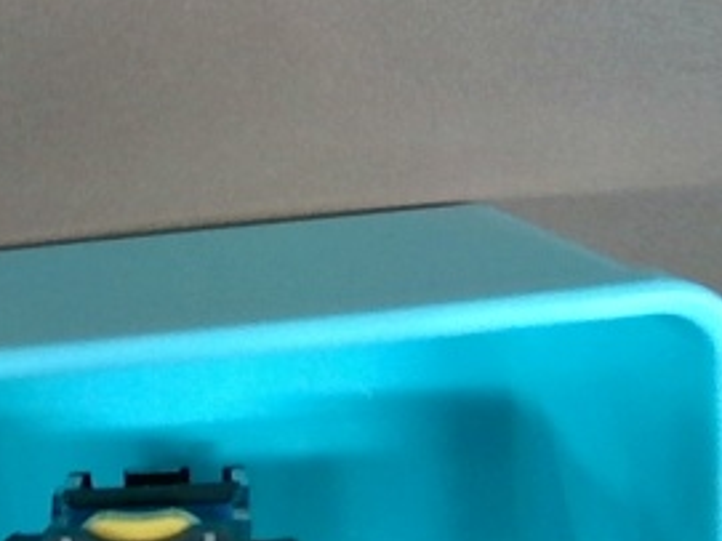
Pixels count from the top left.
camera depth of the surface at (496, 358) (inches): 7
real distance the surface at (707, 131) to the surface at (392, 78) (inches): 2
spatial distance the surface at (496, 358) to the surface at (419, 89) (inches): 2
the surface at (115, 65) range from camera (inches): 6
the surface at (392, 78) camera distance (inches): 7
